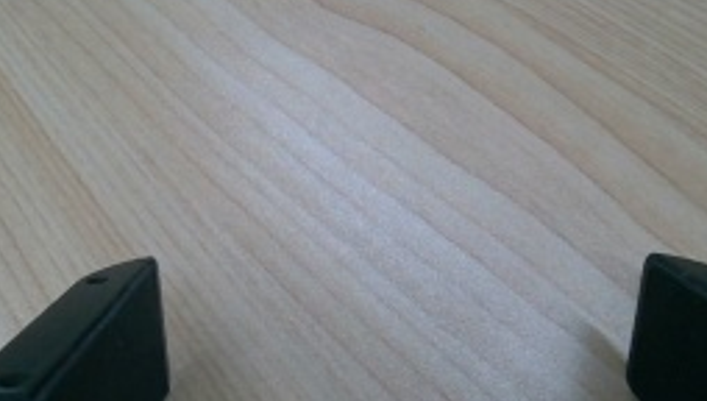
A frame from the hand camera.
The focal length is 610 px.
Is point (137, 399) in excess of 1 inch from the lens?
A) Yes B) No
A) Yes

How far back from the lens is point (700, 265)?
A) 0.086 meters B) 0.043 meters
A) 0.086 meters

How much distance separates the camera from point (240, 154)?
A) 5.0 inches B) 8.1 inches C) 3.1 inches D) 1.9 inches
A) 5.0 inches

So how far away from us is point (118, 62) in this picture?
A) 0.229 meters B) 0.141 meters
B) 0.141 meters

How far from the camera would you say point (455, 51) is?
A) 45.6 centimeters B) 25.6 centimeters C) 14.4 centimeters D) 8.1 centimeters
C) 14.4 centimeters

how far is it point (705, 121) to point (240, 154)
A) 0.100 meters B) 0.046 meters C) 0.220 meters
A) 0.100 meters

